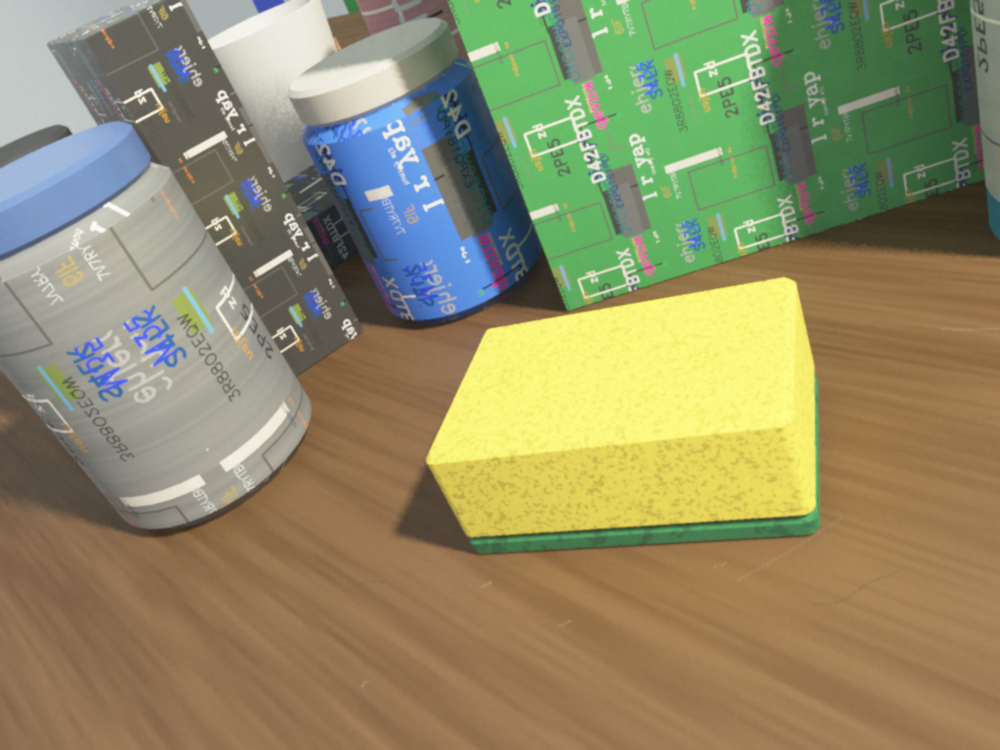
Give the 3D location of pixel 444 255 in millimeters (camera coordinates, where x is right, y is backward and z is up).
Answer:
(-22, -362, 48)

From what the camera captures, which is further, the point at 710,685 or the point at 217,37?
the point at 217,37

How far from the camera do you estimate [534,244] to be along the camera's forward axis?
0.390m

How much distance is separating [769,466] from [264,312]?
0.240 metres

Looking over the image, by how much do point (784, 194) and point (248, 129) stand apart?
20.8 cm

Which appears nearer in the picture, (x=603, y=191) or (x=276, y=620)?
(x=276, y=620)

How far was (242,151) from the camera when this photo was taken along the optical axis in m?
0.357

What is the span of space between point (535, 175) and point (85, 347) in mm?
162

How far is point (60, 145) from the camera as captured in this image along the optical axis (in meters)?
0.312

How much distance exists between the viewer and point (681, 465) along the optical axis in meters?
0.218

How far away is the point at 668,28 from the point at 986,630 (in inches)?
8.06

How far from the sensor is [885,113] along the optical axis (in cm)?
30.9

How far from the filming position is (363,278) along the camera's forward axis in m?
0.460

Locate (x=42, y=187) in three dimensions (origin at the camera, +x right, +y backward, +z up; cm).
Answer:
(-13.5, -26.5, 5.6)

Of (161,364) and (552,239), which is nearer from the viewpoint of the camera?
(161,364)

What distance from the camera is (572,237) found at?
33.7 cm

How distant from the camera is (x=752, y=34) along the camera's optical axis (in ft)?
0.968

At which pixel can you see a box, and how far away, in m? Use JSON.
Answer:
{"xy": [212, 164], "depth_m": 0.352}
